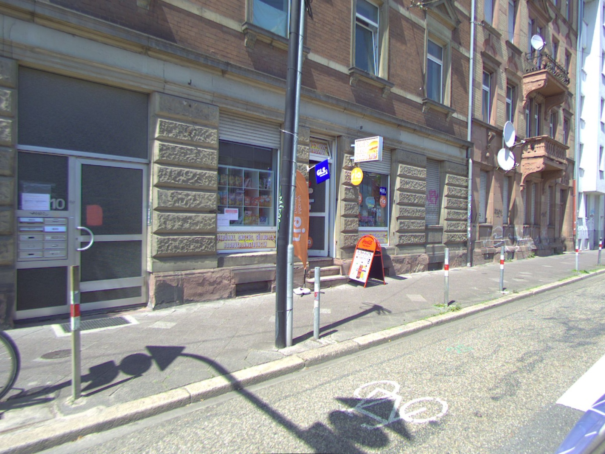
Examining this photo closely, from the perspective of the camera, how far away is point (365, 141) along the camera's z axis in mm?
8463

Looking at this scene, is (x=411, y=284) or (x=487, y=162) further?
(x=487, y=162)

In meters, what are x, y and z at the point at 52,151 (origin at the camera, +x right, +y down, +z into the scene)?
(-3.46, -1.01, 5.16)

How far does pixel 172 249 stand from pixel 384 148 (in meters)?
6.33

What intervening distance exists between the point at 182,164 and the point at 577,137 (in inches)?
898

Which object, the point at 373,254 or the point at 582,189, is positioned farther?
the point at 582,189

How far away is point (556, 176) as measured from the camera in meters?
17.4

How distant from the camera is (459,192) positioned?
12214mm

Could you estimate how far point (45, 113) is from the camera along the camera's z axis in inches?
201

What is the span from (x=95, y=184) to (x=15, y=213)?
41.7 inches

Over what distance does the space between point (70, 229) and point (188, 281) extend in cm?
188

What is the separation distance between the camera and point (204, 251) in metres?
6.45

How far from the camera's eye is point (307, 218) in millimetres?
8373

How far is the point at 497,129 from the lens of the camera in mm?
14122

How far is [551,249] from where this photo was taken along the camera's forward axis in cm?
1794

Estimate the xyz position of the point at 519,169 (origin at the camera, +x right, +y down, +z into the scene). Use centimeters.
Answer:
(891, -226, 1548)

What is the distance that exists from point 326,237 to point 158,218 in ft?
13.7

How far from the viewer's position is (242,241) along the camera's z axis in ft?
24.0

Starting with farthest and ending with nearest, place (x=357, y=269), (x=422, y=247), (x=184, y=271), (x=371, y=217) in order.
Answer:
(x=422, y=247), (x=371, y=217), (x=357, y=269), (x=184, y=271)

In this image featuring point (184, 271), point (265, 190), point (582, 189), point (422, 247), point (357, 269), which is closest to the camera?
point (184, 271)

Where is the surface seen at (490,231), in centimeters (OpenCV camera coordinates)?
(701, 16, 1406)

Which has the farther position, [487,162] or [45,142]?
[487,162]

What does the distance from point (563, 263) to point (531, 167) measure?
403 centimetres
